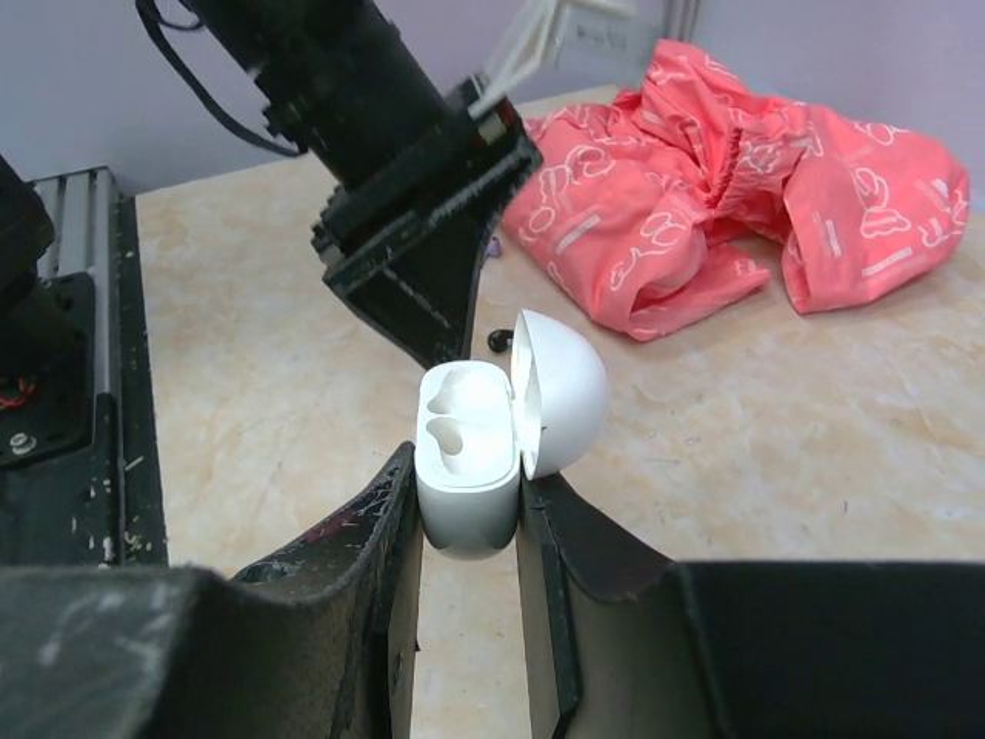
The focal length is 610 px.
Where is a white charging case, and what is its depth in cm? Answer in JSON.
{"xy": [490, 430], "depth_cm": 12.1}
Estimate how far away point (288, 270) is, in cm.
51.5
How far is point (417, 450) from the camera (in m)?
0.117
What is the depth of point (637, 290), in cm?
40.6
